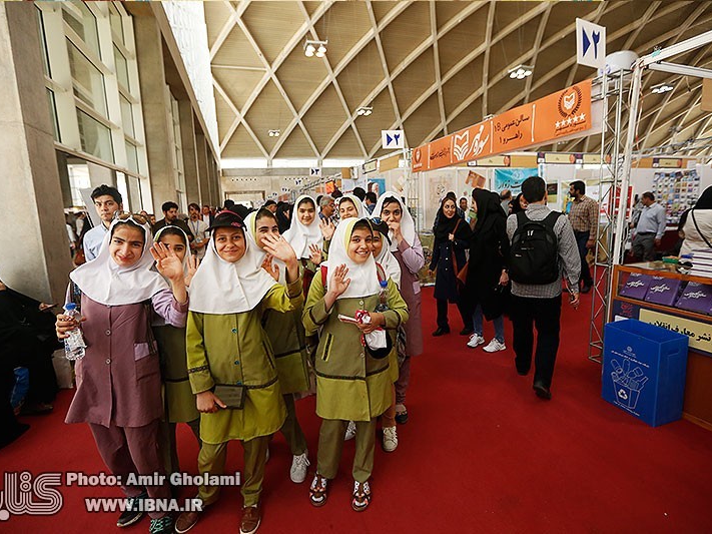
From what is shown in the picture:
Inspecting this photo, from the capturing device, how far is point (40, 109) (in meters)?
3.32

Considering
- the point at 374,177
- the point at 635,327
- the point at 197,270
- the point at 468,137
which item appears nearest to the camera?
the point at 197,270

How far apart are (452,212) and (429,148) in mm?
3258

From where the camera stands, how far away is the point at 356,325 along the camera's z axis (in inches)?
76.9

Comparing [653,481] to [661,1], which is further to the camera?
[661,1]

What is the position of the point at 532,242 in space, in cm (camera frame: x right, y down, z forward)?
(147, -20, 299)

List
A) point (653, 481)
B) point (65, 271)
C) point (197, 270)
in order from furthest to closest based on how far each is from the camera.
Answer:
point (65, 271) → point (653, 481) → point (197, 270)

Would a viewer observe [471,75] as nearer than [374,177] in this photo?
No

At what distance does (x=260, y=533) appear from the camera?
75.5 inches

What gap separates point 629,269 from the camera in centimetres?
334

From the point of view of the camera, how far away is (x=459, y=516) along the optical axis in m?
2.00

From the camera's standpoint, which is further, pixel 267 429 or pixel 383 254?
pixel 383 254

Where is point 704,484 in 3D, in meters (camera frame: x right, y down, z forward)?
(2.12, 1.32, 2.17)

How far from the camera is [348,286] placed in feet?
6.52

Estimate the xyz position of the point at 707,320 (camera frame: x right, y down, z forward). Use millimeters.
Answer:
(2634, 399, 2674)

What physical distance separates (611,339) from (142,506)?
3.56m

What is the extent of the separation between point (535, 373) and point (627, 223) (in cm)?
243

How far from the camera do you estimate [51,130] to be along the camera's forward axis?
11.6ft

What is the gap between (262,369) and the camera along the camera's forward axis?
1.87m

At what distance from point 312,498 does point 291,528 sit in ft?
0.59

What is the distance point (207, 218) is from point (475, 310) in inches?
446

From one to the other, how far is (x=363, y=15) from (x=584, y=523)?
18.0m

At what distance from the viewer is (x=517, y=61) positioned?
59.4ft
